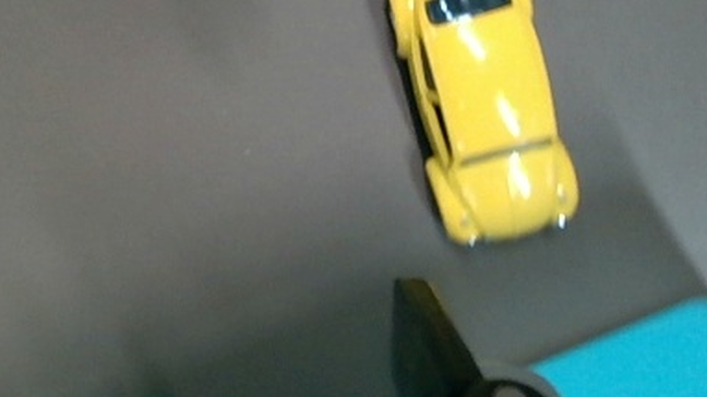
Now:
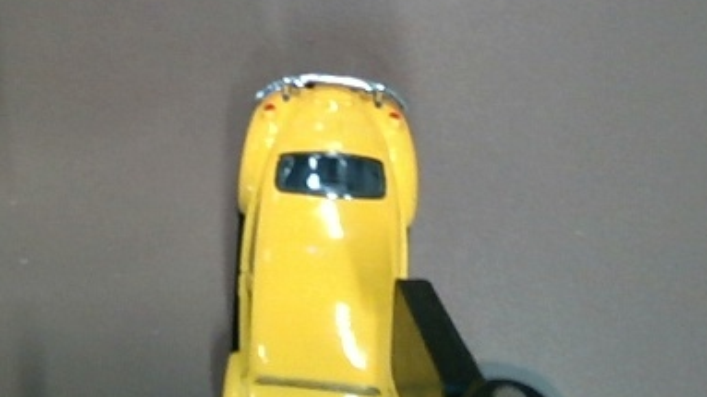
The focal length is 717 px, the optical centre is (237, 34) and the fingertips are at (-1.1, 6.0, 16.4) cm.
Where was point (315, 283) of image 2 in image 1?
[484, 80]
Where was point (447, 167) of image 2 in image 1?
out of view
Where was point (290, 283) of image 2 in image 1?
[466, 86]
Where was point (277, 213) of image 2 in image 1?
[439, 42]
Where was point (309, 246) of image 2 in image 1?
[470, 57]
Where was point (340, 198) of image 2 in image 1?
[480, 16]
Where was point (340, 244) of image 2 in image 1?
[492, 47]
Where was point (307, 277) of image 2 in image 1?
[476, 78]
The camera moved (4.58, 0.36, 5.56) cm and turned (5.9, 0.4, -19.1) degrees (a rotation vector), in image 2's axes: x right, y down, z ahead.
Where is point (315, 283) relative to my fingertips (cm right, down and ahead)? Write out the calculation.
Same point in image 1: (484, 80)
Lens distortion: small
Corrected for the turn = (484, 80) rotated by (-5.9, -0.4, 19.1) degrees = (441, 233)
Parallax in x = 441 − 315 = 126 px
Pixels from centre = 441 − 237 = 204 px
Depth = (focal length × move right − pixels from centre × move ahead) / parallax = (717 × 4.58 − 204 × 5.56) / 126 = (3283.86 − 1134.24) / 126 = 2149.62 / 126 = 17.1 cm
Right of the camera = (x − centre x) × depth / focal length = (315 − 237) × 17.1 / 717 = 1.9 cm
Down from the camera = (y − centre y) × depth / focal length = (283 − 34) × 17.1 / 717 = 5.9 cm
Offset = (right, down, depth) − fingertips = (1.9, 5.9, 17.1) − (-1.1, 6.0, 16.4) = (3.0, -0.1, 0.7) cm
Is that point where the fingertips would close? maybe
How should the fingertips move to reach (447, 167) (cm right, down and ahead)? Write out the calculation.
Same point in image 1: out of view, so can't triangulate
Estimated depth ≈ 20.0 cm
Right of the camera = (x − centre x) × depth / focal length = (447 − 237) × 20.0 / 717 = 5.9 cm
Down from the camera = (y − centre y) × depth / focal length = (167 − 34) × 20.0 / 717 = 3.7 cm
Offset = (right, down, depth) − fingertips = (5.9, 3.7, 20.0) − (-1.1, 6.0, 16.4) = (7.0, -2.3, 3.6) cm
Is that point where the fingertips would close? no
